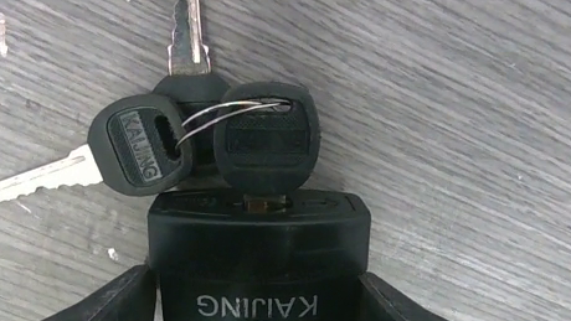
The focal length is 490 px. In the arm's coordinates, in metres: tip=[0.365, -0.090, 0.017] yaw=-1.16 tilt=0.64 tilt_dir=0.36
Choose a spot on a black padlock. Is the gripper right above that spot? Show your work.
Black padlock: at (256, 295)
Spot straight below the gripper: (251, 278)
Gap right in the picture: about 0.000 m
Gap up in the picture: about 0.005 m, after correcting for the viewing angle (in raw pixels, the point is below the landing spot)
Picture right, in the arm's axes = (cos(yaw), sin(yaw)) = (cos(-1.16), sin(-1.16)) = (0.399, -0.917)
Picture up, in the arm's axes = (-sin(yaw), cos(yaw)) = (0.917, 0.399)
Move = gap right * picture right + gap up * picture up = 0.000 * (0.399, -0.917) + 0.005 * (0.917, 0.399) = (0.005, 0.002) m
Goal = tip + move = (0.365, -0.090) + (0.005, 0.002) = (0.370, -0.088) m
Distance to move = sqrt(0.005^2 + 0.002^2) = 0.005 m
Lined up (within 0.02 m)? 0.005 < 0.02, so yes
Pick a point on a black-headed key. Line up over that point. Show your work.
Black-headed key: at (265, 146)
Spot straight below the gripper: (251, 278)
Gap right in the picture: about 0.002 m
Gap up in the picture: about 0.043 m
Picture right, in the arm's axes = (cos(yaw), sin(yaw)) = (cos(-1.16), sin(-1.16)) = (0.399, -0.917)
Picture up, in the arm's axes = (-sin(yaw), cos(yaw)) = (0.917, 0.399)
Move = gap right * picture right + gap up * picture up = 0.002 * (0.399, -0.917) + 0.043 * (0.917, 0.399) = (0.040, 0.015) m
Goal = tip + move = (0.365, -0.090) + (0.040, 0.015) = (0.405, -0.075) m
Distance to move = sqrt(0.040^2 + 0.015^2) = 0.043 m
Lined up already (within 0.02 m)? 0.043 >= 0.02, so no
